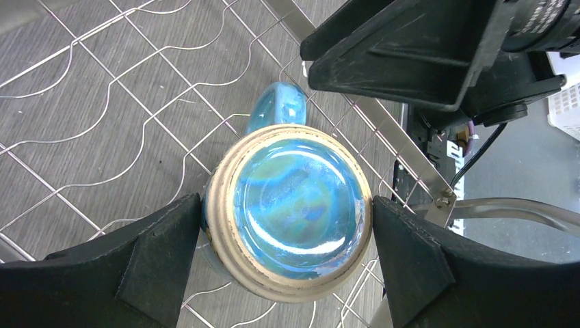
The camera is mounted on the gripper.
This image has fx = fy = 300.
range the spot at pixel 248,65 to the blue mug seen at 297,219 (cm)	23.8
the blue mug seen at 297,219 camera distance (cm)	13.3
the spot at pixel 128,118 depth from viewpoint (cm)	26.2
